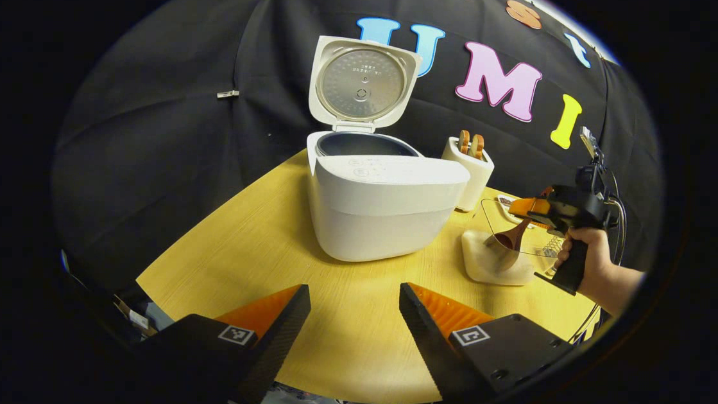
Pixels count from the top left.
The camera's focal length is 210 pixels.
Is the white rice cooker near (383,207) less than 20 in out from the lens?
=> Yes.
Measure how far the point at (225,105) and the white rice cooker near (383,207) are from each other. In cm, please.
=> Around 82.8 cm.
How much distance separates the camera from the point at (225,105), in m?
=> Around 0.623 m.
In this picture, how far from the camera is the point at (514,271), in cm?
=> Around 30.2 cm.
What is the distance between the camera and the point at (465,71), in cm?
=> Around 52.1 cm.
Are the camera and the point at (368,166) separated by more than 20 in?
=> No.
